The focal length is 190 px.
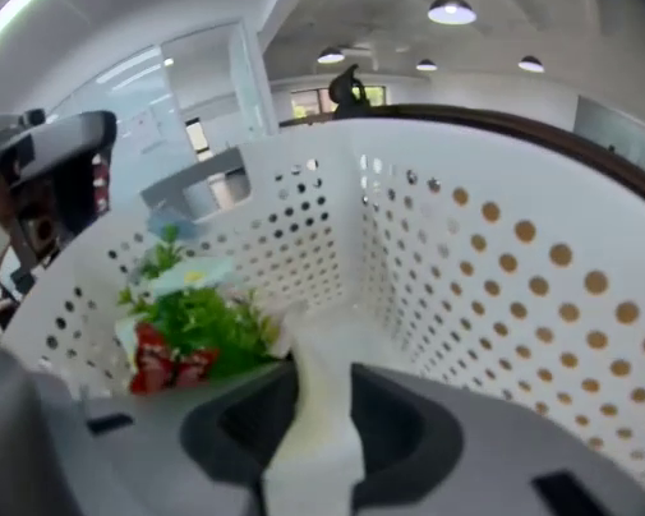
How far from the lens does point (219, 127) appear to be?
387.8cm

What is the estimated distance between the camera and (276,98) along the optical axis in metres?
4.300

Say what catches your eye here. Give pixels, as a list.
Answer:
- dotted basket wall (521, 284)

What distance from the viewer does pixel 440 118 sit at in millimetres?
613

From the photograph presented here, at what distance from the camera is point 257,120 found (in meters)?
2.179
